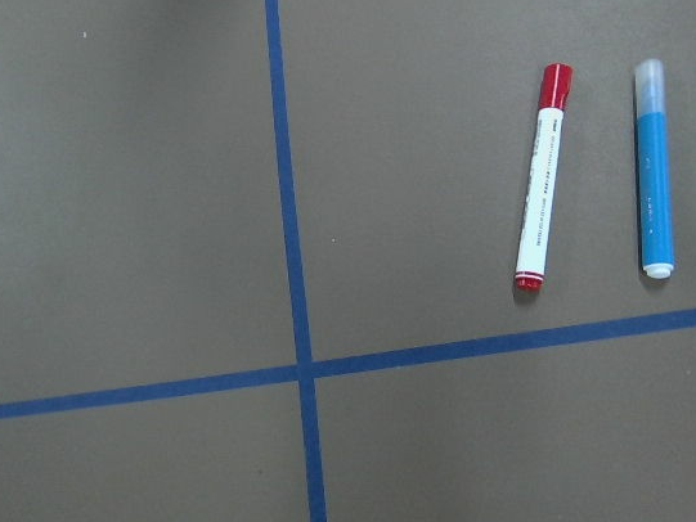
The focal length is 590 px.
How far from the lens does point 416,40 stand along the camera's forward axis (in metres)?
0.409

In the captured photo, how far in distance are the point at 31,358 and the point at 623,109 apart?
0.428 meters

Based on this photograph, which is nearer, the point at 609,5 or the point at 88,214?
the point at 609,5

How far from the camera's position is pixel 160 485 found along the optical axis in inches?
14.74

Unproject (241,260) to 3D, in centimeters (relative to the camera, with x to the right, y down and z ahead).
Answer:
(-7.2, 0.0, 40.0)

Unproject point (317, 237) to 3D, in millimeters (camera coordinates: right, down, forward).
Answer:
(-20, -16, 391)

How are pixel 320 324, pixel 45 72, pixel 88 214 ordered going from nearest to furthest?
pixel 320 324 < pixel 88 214 < pixel 45 72

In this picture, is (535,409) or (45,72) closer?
(535,409)

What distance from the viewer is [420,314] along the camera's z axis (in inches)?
14.26

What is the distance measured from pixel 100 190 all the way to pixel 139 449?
0.189 metres

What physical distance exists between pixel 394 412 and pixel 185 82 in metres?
0.285

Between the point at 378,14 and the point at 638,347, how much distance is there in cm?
28.0

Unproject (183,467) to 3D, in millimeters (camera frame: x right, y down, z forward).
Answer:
(-103, 129, 374)

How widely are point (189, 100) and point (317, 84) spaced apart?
0.323 feet

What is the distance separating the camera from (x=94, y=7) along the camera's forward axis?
487 mm

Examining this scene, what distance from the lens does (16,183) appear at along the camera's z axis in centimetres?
46.1

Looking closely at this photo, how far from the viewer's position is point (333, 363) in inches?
14.46

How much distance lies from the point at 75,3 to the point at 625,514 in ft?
1.778

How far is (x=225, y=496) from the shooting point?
0.363 metres

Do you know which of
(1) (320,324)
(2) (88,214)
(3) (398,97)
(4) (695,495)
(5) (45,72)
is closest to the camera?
(4) (695,495)

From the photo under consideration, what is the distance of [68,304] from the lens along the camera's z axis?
0.423 m

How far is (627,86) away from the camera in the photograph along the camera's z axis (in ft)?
1.202

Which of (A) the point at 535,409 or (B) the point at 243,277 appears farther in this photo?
(B) the point at 243,277
